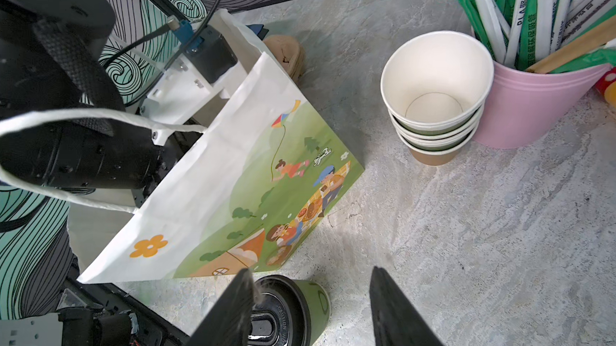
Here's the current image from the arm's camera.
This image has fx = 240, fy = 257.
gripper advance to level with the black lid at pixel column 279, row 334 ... 75 millimeters
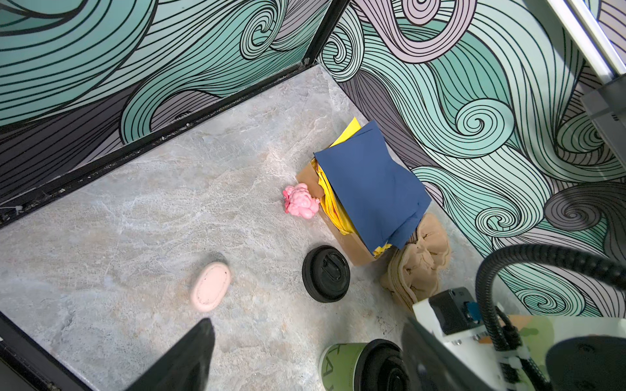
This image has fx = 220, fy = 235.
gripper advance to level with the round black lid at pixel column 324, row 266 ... 221 millimeters
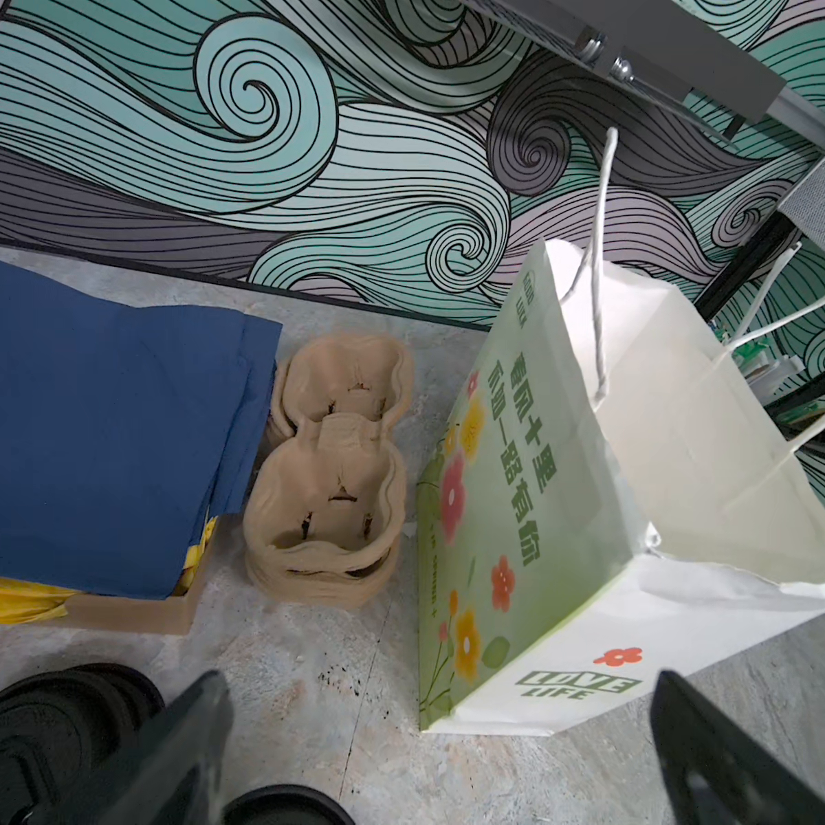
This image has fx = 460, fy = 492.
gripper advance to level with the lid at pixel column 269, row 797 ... 48 millimeters
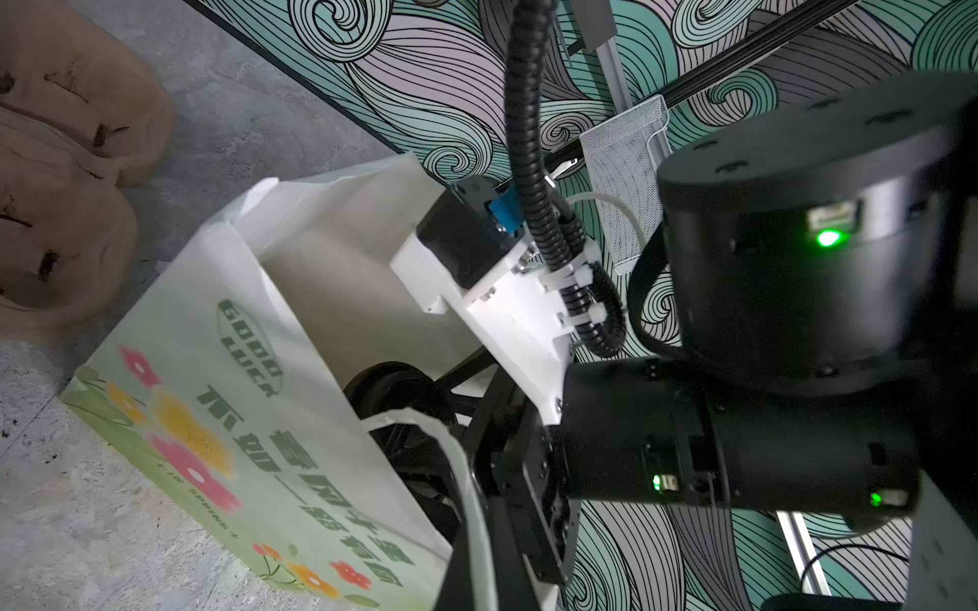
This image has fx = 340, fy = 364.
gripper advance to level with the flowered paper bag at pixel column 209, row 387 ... 46 millimeters
